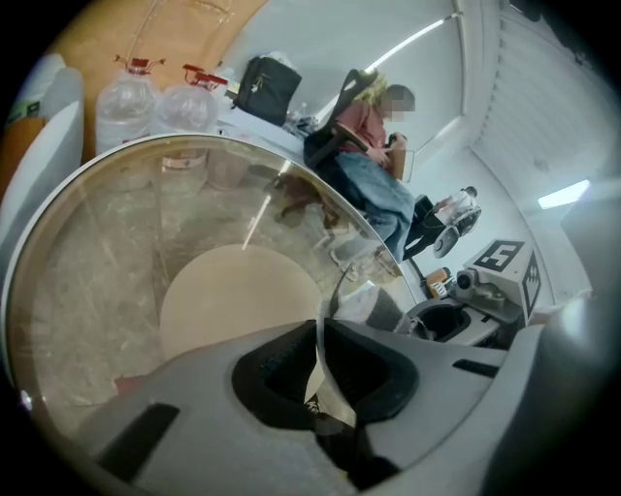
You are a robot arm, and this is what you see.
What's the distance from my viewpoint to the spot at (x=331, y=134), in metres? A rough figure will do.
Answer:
0.74 m.
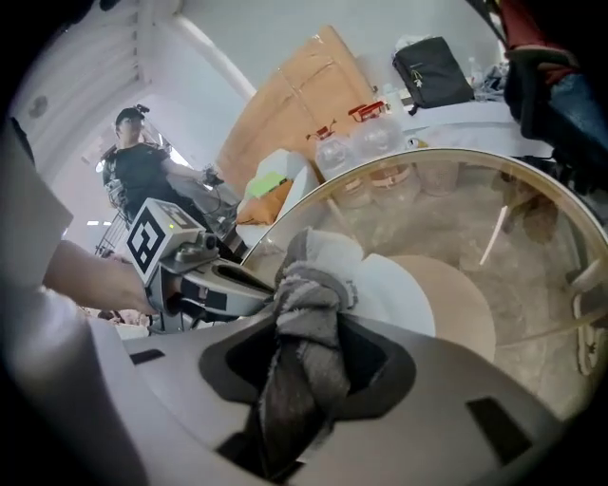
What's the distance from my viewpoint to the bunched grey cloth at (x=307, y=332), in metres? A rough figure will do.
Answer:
0.08 m.
